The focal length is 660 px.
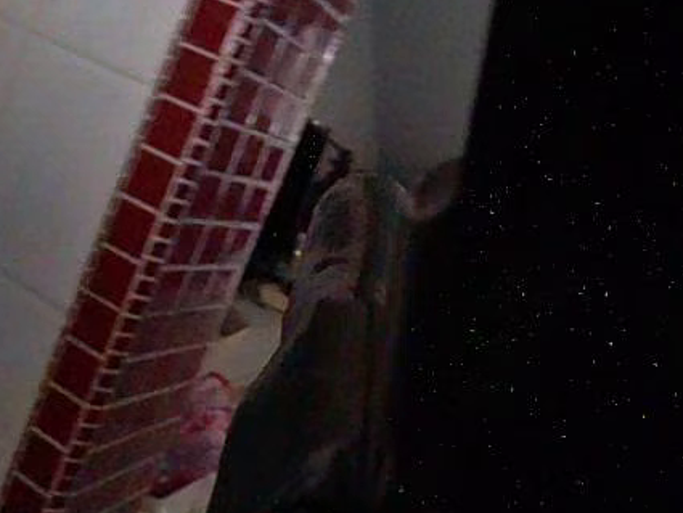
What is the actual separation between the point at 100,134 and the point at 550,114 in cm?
60.5

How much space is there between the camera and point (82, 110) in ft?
2.019

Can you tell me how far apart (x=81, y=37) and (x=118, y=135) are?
0.106 meters

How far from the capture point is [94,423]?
0.628m

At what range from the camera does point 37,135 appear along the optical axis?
0.642 meters

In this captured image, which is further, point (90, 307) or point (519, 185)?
point (90, 307)

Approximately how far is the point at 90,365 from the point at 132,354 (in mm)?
36

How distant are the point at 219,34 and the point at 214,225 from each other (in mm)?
184

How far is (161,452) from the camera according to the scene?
779mm

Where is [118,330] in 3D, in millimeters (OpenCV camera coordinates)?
(-199, 66, 602)

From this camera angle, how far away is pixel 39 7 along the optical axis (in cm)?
64.1

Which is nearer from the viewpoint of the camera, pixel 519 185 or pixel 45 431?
pixel 519 185

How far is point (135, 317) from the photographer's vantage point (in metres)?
0.604

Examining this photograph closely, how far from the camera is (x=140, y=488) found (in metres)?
0.776

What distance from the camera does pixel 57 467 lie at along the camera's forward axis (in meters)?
0.632

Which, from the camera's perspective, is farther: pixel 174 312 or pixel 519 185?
pixel 174 312

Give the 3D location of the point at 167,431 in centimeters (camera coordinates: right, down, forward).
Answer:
(-19.8, 20.1, 77.1)

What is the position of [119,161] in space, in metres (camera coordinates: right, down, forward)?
(-0.197, -0.085, 0.594)

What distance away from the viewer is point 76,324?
2.028 feet

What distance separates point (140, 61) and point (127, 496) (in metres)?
0.476

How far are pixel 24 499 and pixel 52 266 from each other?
22.4 centimetres
